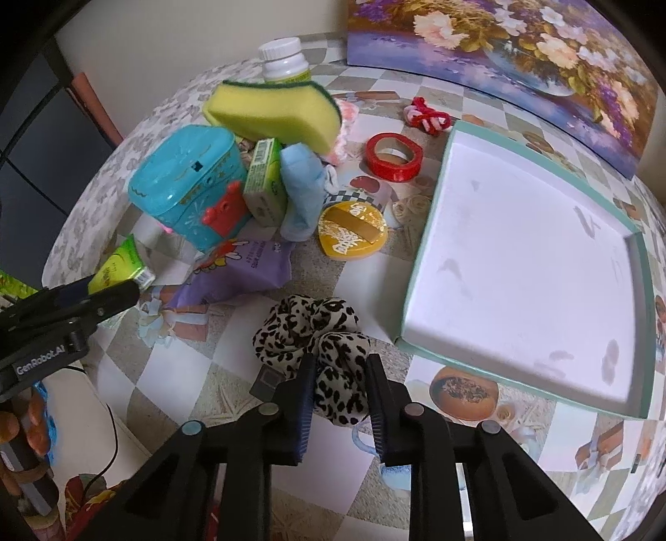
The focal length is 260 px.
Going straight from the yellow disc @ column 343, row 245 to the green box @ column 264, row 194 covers 67 millimeters.
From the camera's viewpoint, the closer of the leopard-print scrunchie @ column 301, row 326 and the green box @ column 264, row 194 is the leopard-print scrunchie.
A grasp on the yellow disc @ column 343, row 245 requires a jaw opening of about 49 millimeters.
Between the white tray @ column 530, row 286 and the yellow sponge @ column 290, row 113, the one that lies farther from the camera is the white tray.
